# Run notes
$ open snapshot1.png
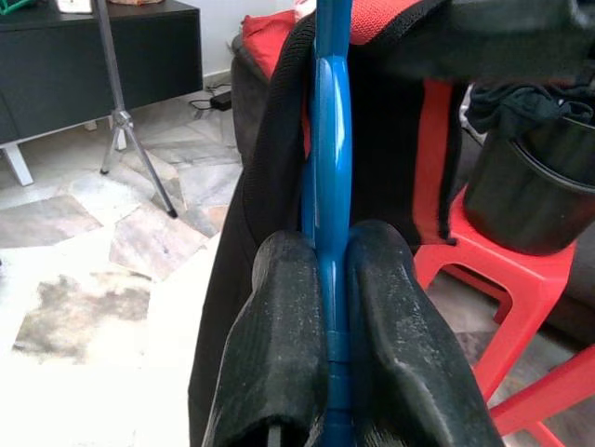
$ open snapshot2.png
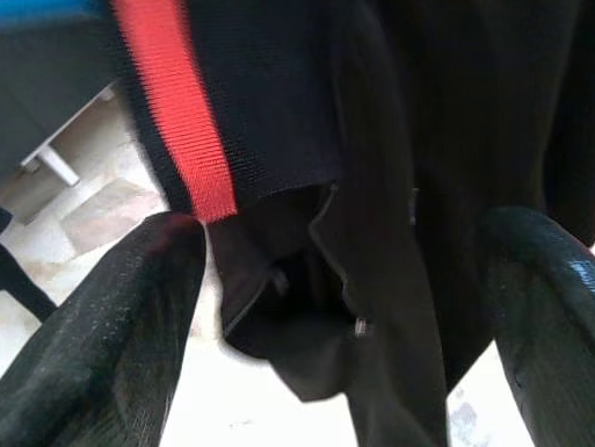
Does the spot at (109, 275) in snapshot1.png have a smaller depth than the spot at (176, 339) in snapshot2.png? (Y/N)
N
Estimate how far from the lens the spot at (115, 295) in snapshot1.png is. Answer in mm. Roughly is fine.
1038 mm
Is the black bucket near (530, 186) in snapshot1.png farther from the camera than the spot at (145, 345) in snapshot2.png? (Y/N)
Y
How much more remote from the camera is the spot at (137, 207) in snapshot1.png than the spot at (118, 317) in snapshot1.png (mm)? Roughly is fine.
316 mm
